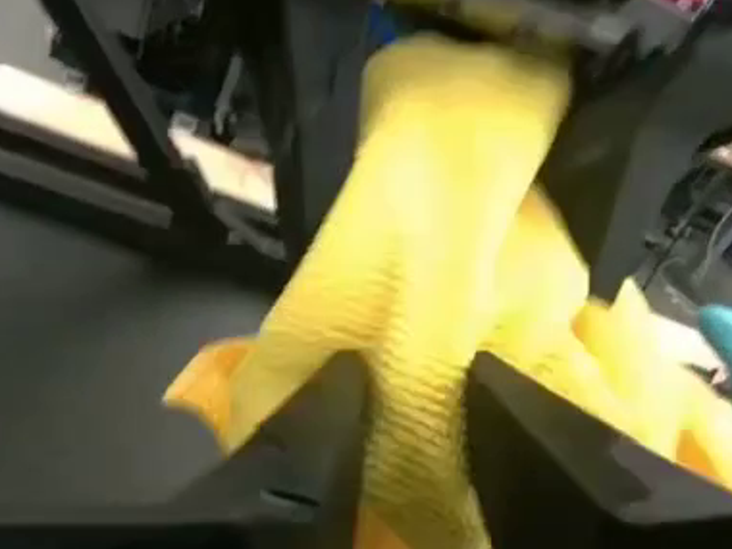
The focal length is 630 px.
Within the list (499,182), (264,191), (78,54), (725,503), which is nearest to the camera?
(725,503)

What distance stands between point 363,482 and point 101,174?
378 millimetres

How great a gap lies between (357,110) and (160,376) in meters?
0.243

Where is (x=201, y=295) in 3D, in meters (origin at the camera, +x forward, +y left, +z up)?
(0.388, 0.102, -0.013)

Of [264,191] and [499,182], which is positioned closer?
[499,182]

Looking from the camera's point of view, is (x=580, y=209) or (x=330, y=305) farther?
(x=580, y=209)

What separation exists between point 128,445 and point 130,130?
186mm

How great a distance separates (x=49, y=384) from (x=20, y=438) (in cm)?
3.3

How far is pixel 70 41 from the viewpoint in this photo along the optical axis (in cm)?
33.9

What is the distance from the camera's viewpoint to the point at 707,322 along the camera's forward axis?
37.6cm

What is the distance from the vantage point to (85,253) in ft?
1.228

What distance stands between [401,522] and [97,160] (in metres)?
0.396

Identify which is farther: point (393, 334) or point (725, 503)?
point (393, 334)

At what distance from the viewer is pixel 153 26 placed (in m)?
2.371

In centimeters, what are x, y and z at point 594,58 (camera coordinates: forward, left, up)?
(15.4, -5.6, 5.3)

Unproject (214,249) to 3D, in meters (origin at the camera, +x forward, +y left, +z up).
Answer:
(0.408, 0.099, 0.016)

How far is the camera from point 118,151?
450 mm

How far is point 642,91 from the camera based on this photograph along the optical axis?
0.455 ft

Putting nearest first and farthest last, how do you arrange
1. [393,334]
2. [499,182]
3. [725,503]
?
[725,503], [393,334], [499,182]

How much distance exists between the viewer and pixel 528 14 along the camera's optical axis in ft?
0.471

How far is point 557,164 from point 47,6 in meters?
0.303

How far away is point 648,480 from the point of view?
0.065 meters

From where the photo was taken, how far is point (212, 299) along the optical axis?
15.29 inches
